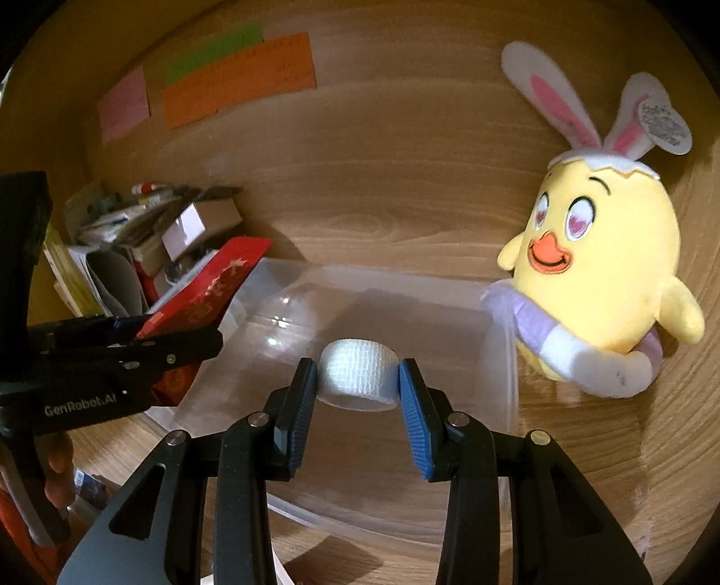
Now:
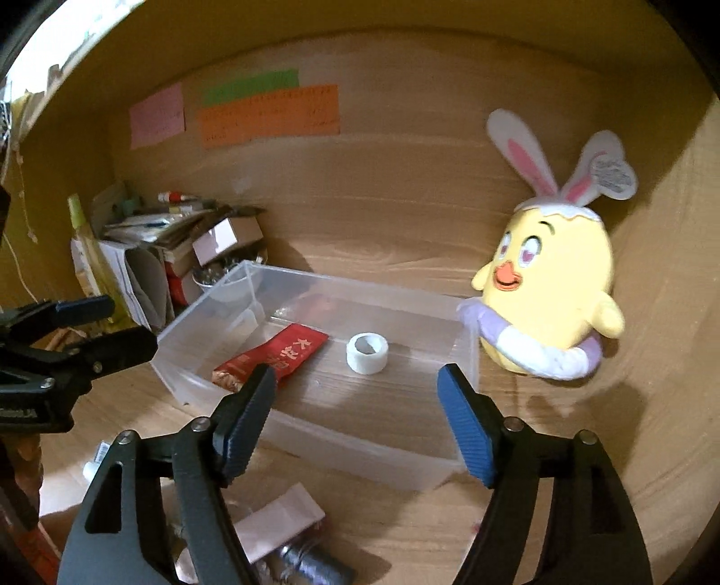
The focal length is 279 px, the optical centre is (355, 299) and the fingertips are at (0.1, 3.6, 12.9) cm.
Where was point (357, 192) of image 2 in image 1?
[346, 155]
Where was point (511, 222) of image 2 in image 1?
[547, 180]
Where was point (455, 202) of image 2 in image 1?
[470, 159]
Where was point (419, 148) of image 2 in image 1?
[418, 93]
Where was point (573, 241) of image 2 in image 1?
[633, 204]
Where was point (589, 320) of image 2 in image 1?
[657, 315]
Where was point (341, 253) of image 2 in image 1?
[334, 232]
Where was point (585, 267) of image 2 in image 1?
[649, 241]
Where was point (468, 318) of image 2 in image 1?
[499, 313]
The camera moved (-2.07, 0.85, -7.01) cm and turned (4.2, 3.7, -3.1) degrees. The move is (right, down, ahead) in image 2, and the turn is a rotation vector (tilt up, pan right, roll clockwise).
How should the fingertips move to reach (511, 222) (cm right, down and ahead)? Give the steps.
Same point in image 1: (547, 180)
Lens distortion: too large to triangulate
Depth: about 24.7 cm
Right of the camera: about 16.1 cm
Down from the camera: about -7.9 cm
Offset = (right, down, depth) - fingertips = (16.1, -7.9, 24.7) - (0.1, 3.6, 12.9) = (16.0, -11.5, 11.8) cm
Between the fingers? no
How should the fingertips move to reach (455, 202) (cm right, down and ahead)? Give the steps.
Same point in image 1: (470, 159)
Lens distortion: too large to triangulate
Depth: about 30.5 cm
Right of the camera: about 12.0 cm
Down from the camera: about -11.6 cm
Offset = (right, down, depth) - fingertips = (12.0, -11.6, 30.5) - (0.1, 3.6, 12.9) = (11.9, -15.2, 17.6) cm
Between the fingers? no
